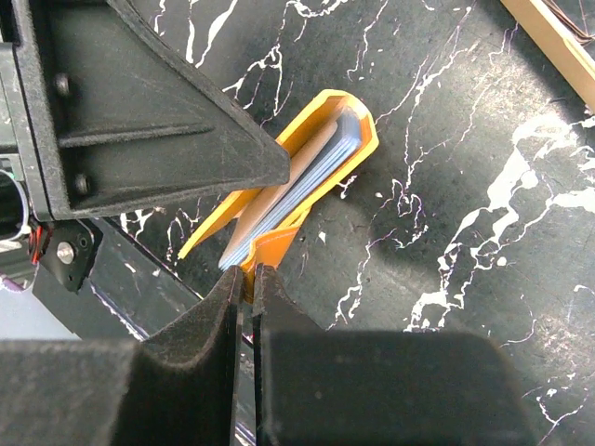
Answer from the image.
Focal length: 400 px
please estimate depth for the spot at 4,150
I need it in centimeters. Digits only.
12.0
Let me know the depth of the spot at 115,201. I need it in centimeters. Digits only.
12.9
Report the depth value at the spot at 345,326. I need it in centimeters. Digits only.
25.6
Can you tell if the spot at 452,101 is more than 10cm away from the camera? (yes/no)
yes
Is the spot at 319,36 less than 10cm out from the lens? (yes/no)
no
